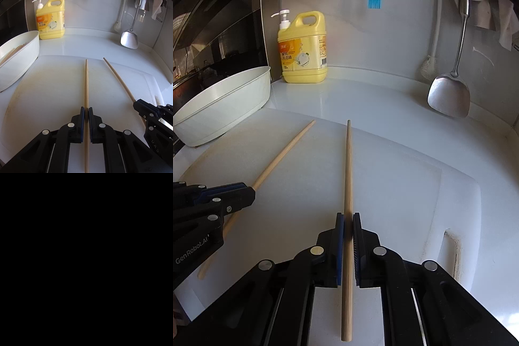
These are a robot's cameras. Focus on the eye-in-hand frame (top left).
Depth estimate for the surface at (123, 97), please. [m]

It's 0.152 meters away.

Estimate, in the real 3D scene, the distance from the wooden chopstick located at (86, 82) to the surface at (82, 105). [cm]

Looks like 4.9 centimeters.

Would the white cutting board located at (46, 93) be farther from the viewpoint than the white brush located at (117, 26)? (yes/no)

no

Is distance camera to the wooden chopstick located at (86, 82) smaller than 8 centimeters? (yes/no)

no

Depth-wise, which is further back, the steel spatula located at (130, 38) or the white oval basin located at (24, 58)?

Probably the steel spatula.

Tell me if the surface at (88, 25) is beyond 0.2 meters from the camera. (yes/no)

yes

